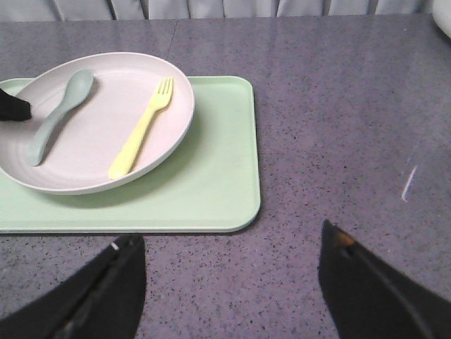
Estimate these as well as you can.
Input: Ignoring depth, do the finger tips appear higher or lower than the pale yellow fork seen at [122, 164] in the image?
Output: The finger tips are lower in the image.
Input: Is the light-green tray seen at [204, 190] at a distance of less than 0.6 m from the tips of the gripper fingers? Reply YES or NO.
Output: YES
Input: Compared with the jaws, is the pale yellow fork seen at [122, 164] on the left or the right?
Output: left
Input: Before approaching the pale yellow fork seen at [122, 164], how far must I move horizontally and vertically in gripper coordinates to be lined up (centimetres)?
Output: The in-plane displacement from the gripper axis to the pale yellow fork seen at [122, 164] amounts to 11.7 cm left and 6.8 cm down.
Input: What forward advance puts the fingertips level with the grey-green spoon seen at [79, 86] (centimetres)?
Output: 36.4 cm ahead.
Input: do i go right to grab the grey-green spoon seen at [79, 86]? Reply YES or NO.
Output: NO
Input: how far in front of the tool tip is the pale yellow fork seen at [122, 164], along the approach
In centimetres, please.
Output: 26.2 cm or so.
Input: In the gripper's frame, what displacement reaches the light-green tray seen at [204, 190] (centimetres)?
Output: Move the gripper 2.4 cm left, 8.3 cm down and 22.8 cm forward.
